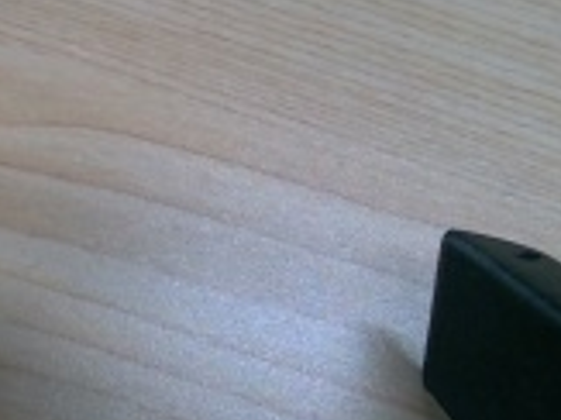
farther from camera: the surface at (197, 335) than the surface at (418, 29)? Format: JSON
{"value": false}
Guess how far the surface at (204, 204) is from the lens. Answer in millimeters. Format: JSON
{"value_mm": 122}
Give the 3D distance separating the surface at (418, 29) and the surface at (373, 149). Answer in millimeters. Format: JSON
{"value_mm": 31}
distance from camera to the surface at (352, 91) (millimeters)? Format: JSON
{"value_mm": 140}
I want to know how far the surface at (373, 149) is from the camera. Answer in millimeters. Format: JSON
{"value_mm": 134}
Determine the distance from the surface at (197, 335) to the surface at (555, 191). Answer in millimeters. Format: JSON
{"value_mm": 66}
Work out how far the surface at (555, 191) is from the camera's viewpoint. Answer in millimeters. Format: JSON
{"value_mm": 137}
